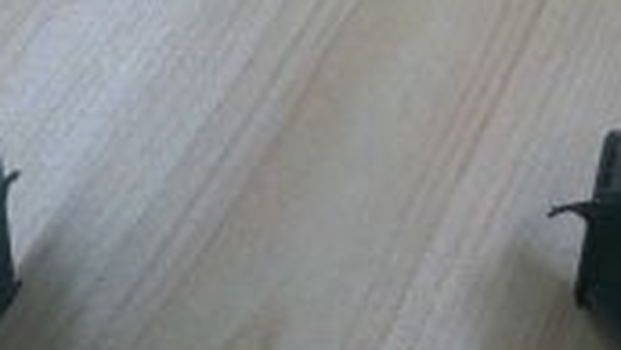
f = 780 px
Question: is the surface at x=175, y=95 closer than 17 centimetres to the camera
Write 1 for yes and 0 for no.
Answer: 1

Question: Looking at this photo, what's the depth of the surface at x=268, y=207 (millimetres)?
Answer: 107 millimetres.

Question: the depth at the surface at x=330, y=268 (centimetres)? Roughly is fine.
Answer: 10 centimetres.

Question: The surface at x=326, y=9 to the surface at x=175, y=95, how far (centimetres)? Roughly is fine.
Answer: 3 centimetres.

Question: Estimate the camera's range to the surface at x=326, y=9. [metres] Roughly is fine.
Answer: 0.12 metres.

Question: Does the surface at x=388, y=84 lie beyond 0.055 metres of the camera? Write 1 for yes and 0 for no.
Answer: 1

